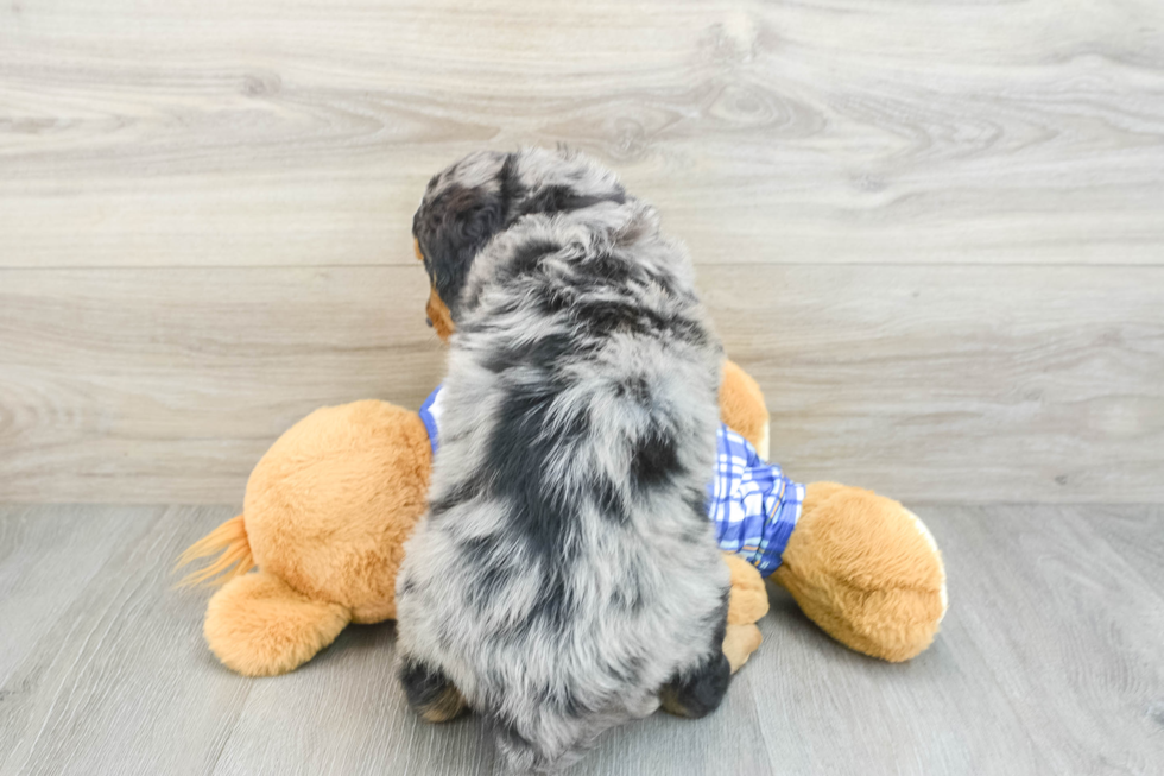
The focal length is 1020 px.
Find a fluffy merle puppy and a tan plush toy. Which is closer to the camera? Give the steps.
Fluffy merle puppy: at (563, 464), depth ≈ 43.8 cm
Tan plush toy: at (381, 499), depth ≈ 55.2 cm
Compare the depths: 43.8 < 55.2
Answer: fluffy merle puppy
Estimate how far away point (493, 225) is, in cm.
49.5
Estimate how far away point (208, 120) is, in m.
0.61
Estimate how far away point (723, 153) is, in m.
0.61
